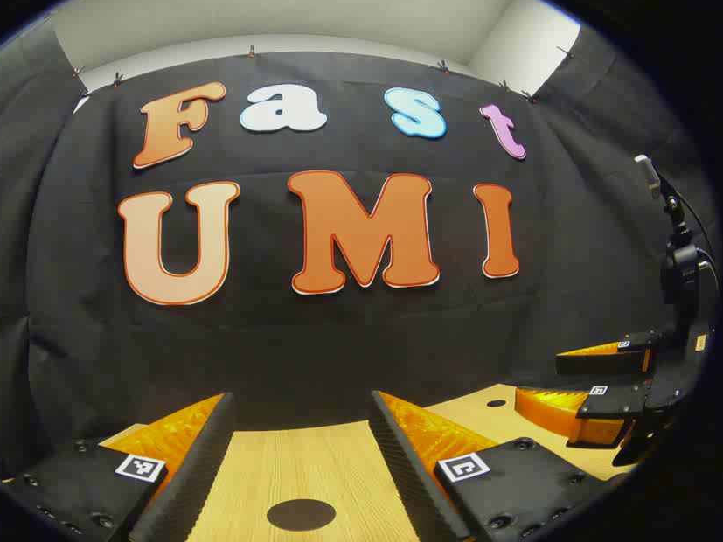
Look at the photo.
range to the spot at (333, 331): 58.5 centimetres
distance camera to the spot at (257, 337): 53.8 centimetres
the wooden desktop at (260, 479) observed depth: 30.0 centimetres
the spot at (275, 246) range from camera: 55.5 centimetres
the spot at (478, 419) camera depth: 47.5 centimetres
